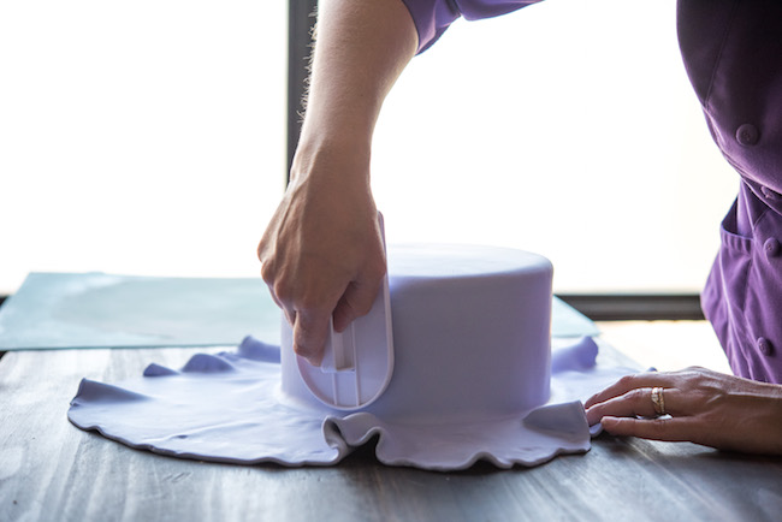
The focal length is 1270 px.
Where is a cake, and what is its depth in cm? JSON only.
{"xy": [457, 336], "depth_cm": 94.9}
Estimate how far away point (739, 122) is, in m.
0.992
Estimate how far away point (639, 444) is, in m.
0.925
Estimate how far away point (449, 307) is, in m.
0.945
